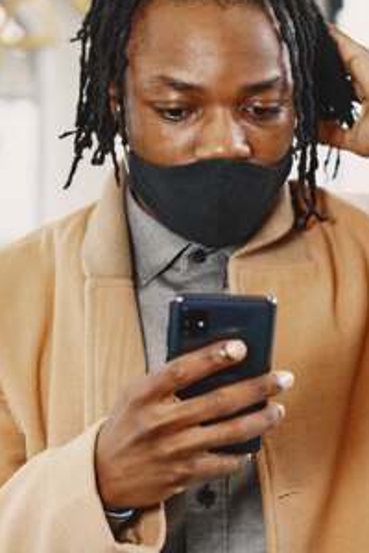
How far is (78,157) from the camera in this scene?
1.63 m

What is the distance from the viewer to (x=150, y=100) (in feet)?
4.52

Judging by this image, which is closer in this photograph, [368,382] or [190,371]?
[190,371]

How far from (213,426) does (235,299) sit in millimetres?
107

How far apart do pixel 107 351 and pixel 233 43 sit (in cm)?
32

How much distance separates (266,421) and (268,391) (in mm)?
25

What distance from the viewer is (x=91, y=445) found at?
1.26 m

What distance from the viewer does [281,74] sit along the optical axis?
1376 mm

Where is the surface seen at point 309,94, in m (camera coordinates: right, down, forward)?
(0.13, -0.19, 1.49)

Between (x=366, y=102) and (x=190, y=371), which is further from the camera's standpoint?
(x=366, y=102)

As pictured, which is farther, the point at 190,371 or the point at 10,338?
the point at 10,338

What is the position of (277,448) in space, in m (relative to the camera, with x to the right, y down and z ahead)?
(0.09, 0.17, 1.39)

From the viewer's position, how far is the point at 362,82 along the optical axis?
4.94ft

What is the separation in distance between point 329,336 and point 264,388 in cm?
26

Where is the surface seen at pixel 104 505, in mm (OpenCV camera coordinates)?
(-70, 200, 1266)

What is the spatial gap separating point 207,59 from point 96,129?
0.85 ft

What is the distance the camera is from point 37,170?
6364 millimetres

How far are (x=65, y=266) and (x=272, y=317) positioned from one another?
0.32m

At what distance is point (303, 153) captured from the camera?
5.00ft

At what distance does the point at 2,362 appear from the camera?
1.40 meters

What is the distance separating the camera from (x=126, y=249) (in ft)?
4.75
